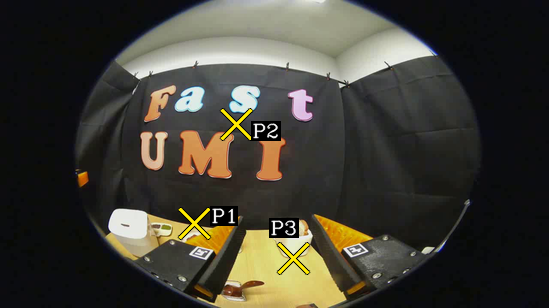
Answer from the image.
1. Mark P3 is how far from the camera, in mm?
The photo places mark P3 at a depth of 452 mm.
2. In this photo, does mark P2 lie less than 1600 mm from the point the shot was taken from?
Yes
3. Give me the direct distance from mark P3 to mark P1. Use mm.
The distance from mark P3 to mark P1 is 728 mm.
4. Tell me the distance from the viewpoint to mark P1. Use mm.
The depth of mark P1 is 754 mm.
